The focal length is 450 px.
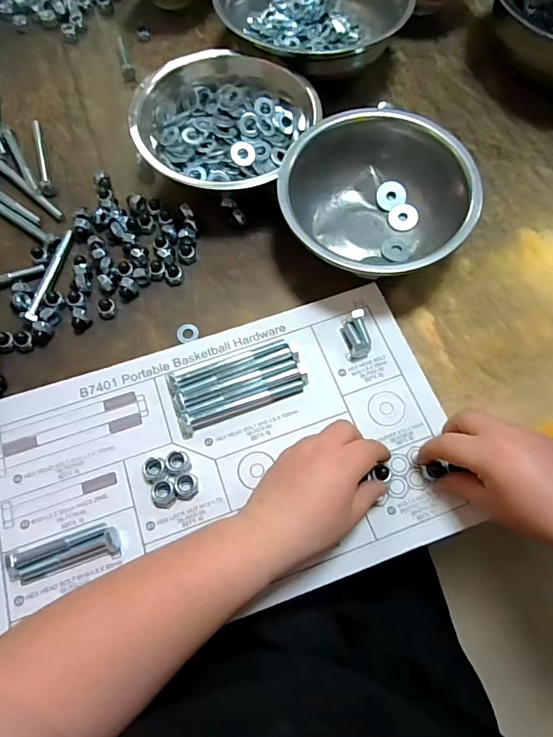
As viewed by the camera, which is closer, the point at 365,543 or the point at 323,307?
the point at 365,543

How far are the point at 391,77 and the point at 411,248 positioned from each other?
0.858 feet

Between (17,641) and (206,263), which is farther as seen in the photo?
(206,263)

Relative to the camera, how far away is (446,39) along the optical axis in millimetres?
582

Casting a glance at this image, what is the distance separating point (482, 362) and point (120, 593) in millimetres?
339

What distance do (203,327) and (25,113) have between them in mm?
361

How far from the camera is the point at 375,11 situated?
0.559 metres

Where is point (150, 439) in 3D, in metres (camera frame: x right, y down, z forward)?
(-0.105, 0.059, 0.371)

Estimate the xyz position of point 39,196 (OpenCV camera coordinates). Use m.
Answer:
(-0.246, -0.178, 0.464)

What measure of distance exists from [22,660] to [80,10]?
0.730 metres

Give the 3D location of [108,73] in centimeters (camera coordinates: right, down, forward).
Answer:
(-20.7, -36.4, 55.2)

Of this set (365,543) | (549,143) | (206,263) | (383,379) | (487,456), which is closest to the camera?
(487,456)

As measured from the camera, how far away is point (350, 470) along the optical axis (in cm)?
29.5

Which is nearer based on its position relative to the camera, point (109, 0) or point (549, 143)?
point (549, 143)

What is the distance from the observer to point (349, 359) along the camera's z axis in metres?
0.397

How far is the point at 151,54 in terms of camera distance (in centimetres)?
55.6

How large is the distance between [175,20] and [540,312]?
578 millimetres

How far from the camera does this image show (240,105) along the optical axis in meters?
0.478

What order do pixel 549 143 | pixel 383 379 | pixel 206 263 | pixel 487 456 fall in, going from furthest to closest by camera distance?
pixel 549 143
pixel 206 263
pixel 383 379
pixel 487 456

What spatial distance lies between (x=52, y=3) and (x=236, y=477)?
2.170ft

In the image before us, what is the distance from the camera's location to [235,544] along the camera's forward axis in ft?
0.882

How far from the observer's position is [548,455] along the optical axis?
0.289m

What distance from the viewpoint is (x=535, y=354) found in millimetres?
408
